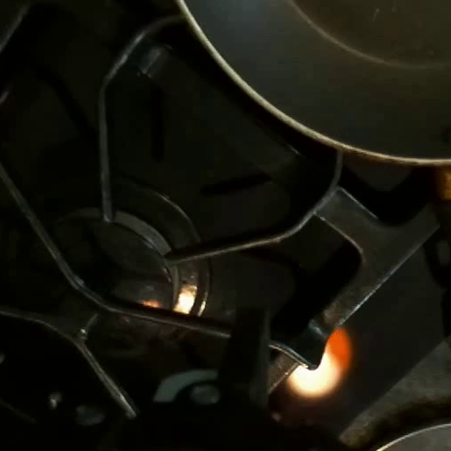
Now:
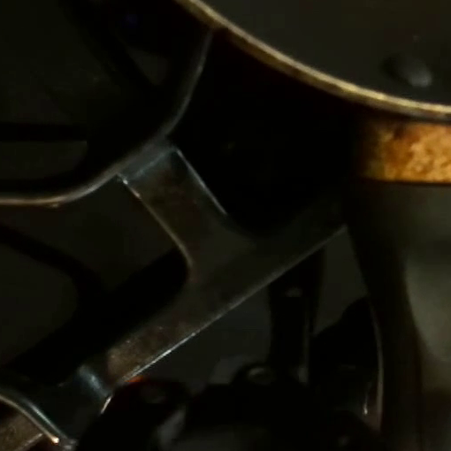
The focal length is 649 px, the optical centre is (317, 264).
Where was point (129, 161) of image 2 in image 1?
[316, 207]
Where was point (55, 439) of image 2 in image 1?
[305, 365]
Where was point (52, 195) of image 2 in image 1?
[280, 235]
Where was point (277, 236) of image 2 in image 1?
[411, 224]
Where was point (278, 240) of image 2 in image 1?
[412, 227]
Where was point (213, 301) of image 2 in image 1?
[379, 271]
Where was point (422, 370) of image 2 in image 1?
out of view
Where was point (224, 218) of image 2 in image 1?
[376, 221]
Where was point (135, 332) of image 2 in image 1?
[337, 298]
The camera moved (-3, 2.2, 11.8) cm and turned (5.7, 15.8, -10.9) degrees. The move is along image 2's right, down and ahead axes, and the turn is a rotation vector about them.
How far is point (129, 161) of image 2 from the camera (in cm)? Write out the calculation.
In image 1: (316, 207)
Lens distortion: small
Without the rotation = (316, 207) rotated by (-5.7, -15.8, 10.9) degrees = (139, 254)
Disparity in y = 254 - 161 = 93 px
Pixels from centre = 254 - 264 = -10 px
Depth = (focal length · move down - pixels from centre · move ahead) / disparity = (649 · 2.2 - (-10) · 11.8) / 93 = (1427.8 - (-118)) / 93 = 1545.8 / 93 = 16.6 cm
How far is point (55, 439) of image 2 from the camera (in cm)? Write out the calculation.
In image 1: (305, 365)
Lens distortion: small
Without the rotation = (305, 365) rotated by (-5.7, -15.8, 10.9) degrees = (92, 417)
Disparity in x = 92 - 55 = 37 px
Pixels from centre = 92 - 317 = -225 px
Depth = (focal length · move right - pixels from centre · move ahead) / disparity = (649 · (-3) - (-225) · 11.8) / 37 = (-1947 - (-2655)) / 37 = 708 / 37 = 19.1 cm
